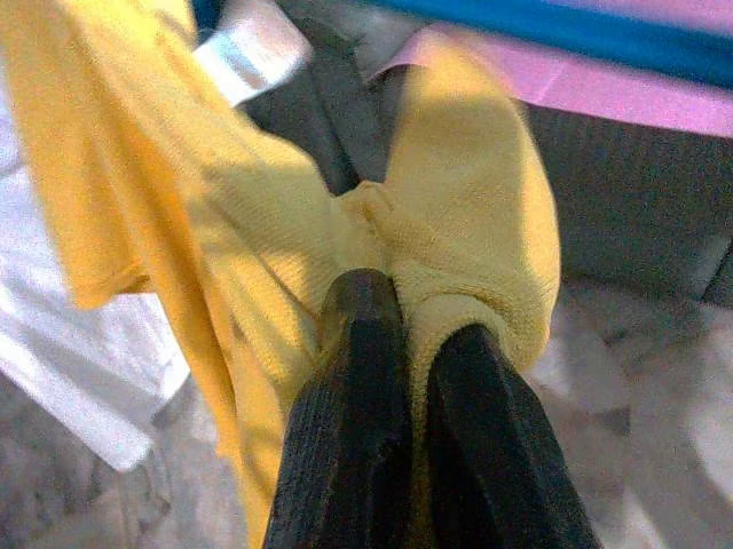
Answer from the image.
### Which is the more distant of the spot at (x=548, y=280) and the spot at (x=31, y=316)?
The spot at (x=31, y=316)

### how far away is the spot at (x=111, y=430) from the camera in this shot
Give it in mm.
~644 millimeters

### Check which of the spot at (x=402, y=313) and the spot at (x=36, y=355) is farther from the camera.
The spot at (x=36, y=355)

